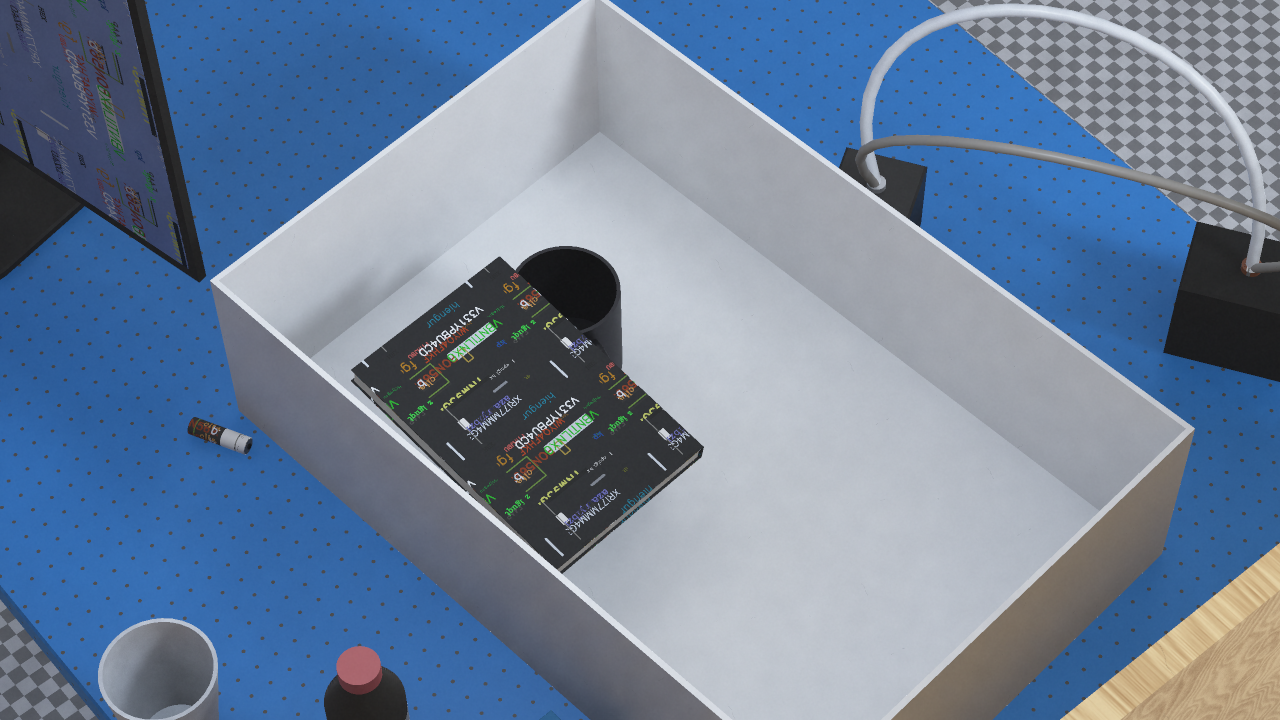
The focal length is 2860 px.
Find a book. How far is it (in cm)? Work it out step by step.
Location: (527, 414)
Edge pixels: (420, 316), (632, 514)
Apparent span = sqrt((632 - 420)**2 + (514 - 316)**2) = 290 px
Real span ~ 22.3 cm
Depth = focal length * real span / apparent span = 2860 * 22.3 / 290 = 219.9 cm
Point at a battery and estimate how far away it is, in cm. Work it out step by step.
Location: (220, 435)
Edge pixels: (189, 424), (250, 447)
Apparent span = sqrt((250 - 189)**2 + (447 - 424)**2) = 65 px
Real span ~ 5.2 cm
Depth = focal length * real span / apparent span = 2860 * 5.2 / 65 = 228.8 cm
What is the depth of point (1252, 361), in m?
2.24
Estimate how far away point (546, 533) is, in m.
2.05
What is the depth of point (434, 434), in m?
2.09
